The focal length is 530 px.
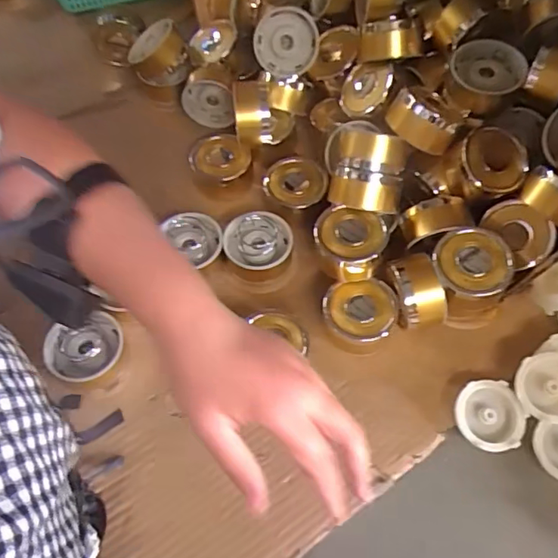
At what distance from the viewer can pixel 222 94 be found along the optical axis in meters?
0.619

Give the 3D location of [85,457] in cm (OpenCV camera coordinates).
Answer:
(-16.5, 15.2, 45.3)

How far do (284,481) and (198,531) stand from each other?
0.079 m

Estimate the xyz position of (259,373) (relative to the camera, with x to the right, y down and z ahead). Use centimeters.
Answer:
(-1.1, 5.6, 31.5)

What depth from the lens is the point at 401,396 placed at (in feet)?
1.557

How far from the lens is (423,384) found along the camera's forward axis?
0.481 meters

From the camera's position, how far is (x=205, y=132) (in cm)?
63.8

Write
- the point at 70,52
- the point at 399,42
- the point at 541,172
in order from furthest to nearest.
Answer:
1. the point at 70,52
2. the point at 399,42
3. the point at 541,172

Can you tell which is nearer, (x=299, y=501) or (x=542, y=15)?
(x=299, y=501)

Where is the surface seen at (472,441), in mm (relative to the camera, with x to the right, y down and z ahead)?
(161, 136, 443)

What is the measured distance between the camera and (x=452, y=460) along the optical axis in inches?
17.59

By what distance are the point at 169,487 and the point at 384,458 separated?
18.1cm

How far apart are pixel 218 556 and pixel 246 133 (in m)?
0.397

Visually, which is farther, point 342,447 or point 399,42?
point 399,42

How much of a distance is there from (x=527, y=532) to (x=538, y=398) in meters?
0.107

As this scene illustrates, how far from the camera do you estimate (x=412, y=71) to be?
0.542m

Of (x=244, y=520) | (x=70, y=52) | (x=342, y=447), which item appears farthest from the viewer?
(x=70, y=52)

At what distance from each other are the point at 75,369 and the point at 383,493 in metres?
0.288

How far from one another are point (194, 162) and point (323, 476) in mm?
382

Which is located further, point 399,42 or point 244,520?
point 399,42

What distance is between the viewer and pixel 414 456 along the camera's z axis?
447 mm

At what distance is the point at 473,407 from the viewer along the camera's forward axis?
46.5 centimetres

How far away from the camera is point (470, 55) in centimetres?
52.0
